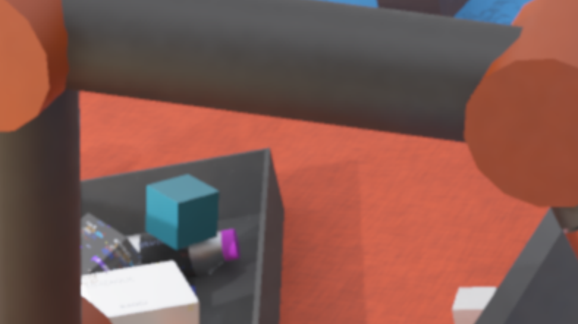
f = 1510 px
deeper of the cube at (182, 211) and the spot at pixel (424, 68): the cube at (182, 211)
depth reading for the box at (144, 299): 1.32m
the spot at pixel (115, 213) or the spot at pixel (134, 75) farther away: the spot at pixel (115, 213)
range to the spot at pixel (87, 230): 1.44m
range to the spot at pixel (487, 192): 1.55m
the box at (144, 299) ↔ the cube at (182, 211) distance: 0.13m
